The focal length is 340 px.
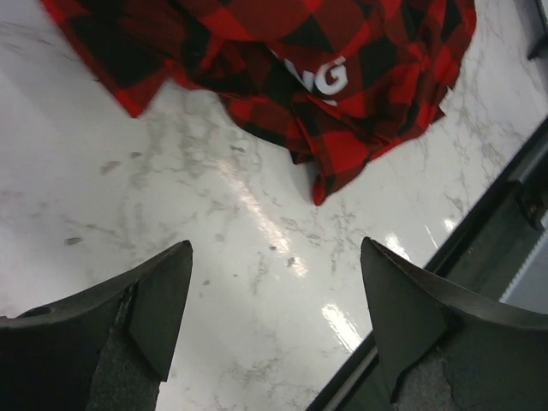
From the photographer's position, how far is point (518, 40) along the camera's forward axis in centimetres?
50.0

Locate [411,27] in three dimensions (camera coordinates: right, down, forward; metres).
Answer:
(0.119, -0.160, 0.297)

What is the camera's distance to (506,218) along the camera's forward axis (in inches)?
19.79

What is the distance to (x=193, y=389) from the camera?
0.296 m

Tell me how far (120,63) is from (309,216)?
219 millimetres

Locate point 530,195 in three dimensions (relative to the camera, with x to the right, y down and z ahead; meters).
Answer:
(0.393, -0.017, 0.518)

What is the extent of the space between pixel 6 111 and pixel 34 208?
68 millimetres

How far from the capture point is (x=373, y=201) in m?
0.383

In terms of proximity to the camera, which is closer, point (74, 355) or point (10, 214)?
point (74, 355)

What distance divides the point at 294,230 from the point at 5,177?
0.235 metres

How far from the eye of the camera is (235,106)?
0.973 feet

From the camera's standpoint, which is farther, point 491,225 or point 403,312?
point 491,225

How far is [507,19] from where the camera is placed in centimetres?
48.5

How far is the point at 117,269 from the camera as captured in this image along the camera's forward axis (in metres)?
0.264

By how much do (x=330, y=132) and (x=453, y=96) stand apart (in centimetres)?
23.0

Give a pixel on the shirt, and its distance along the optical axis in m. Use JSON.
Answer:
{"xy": [342, 51], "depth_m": 0.237}

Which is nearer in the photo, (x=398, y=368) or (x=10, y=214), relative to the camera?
(x=398, y=368)

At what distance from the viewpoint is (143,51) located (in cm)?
19.5
